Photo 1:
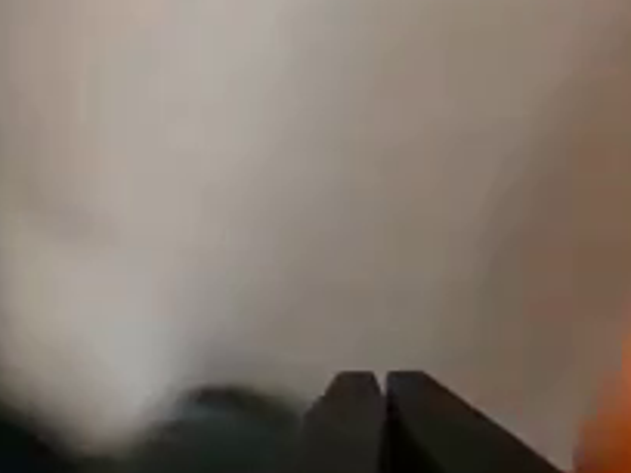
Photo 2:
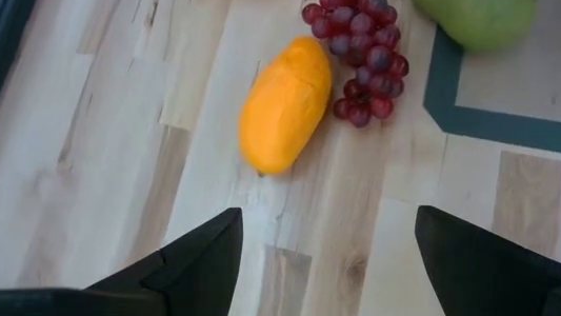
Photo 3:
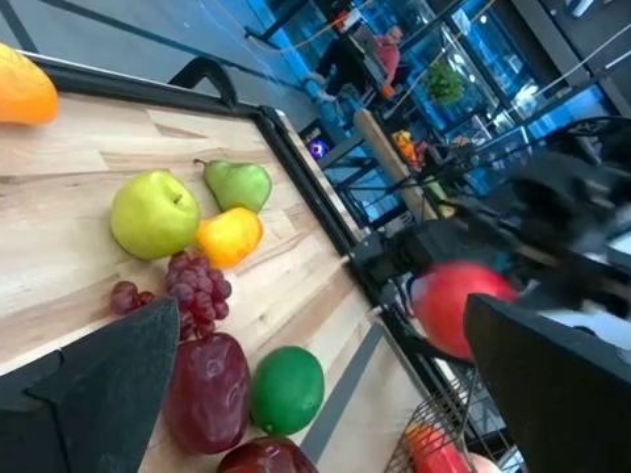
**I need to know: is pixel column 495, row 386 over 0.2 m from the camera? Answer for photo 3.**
no

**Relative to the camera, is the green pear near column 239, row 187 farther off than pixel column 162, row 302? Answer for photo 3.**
yes

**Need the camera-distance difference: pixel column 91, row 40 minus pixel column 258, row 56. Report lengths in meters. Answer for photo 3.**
-2.156 m

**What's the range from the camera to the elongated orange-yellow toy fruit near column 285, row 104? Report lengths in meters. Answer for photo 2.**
0.259 m

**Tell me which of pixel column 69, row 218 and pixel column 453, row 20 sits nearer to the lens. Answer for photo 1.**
pixel column 453, row 20

